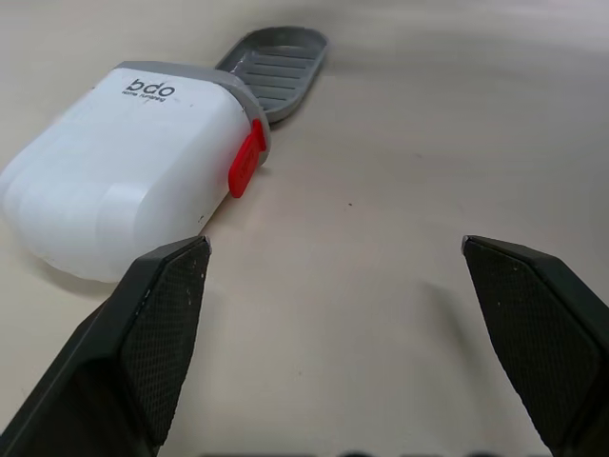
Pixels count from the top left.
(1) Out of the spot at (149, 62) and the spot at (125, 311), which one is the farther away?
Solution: The spot at (149, 62) is the farther one.
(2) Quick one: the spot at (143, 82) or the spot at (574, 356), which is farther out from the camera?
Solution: The spot at (143, 82), it's more distant.
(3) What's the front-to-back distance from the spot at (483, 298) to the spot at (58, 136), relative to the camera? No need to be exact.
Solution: It's 3 cm farther away.
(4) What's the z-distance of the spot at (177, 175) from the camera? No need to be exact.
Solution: Around 12 cm.
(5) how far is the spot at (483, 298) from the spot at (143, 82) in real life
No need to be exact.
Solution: Close to 14 cm.
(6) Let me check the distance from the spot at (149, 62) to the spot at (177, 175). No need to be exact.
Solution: It comes to 6 cm.
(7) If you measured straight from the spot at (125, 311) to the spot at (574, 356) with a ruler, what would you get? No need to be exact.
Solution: About 8 cm apart.
